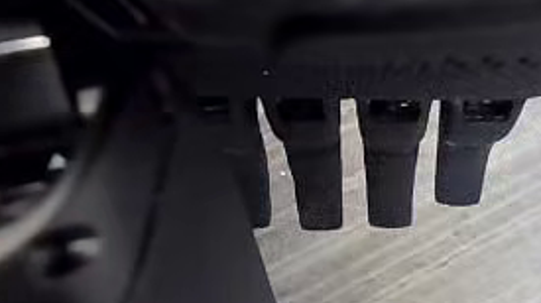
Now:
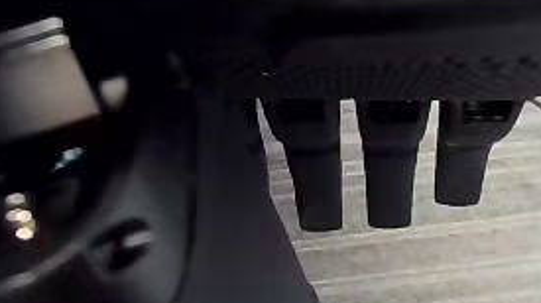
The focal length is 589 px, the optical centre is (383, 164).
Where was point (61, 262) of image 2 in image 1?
on the gripper
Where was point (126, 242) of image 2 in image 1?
on the gripper
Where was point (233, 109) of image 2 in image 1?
on the gripper
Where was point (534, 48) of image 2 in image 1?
on the gripper
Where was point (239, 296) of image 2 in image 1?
on the gripper
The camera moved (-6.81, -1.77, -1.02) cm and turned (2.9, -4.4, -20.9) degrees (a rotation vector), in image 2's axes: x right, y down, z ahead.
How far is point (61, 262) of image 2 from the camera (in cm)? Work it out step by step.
Match in image 1: it moves with the camera, so can't triangulate
Depth by eye ≈ 5.1 cm
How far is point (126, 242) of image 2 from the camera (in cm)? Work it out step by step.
Match in image 1: it moves with the camera, so can't triangulate
Depth by eye ≈ 5.6 cm
